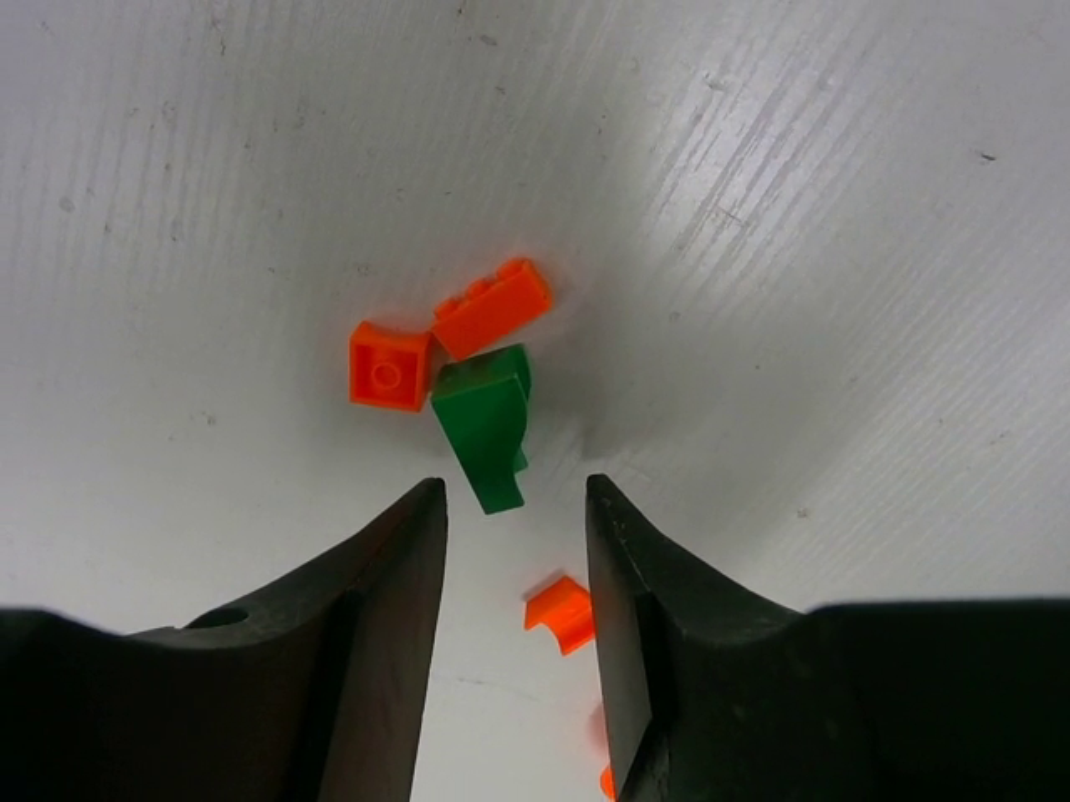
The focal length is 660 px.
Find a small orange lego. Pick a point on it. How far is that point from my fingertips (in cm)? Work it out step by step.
Where the fingertips would meet: pixel (515, 491), depth ≈ 14.9 cm
Small orange lego: pixel (562, 605), depth ≈ 18.1 cm
Ahead = object depth − fingertip depth = 18.1 − 14.9 = 3.2 cm
Right of the fingertips ≈ 1.2 cm
Down from the fingertips ≈ 3.6 cm
Distance = √(ahead² + right² + down²) = √(3.2² + 1.2² + 3.6²) = 5.0 cm
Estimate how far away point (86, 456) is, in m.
0.17
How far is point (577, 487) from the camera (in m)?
0.17
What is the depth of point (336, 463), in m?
0.17
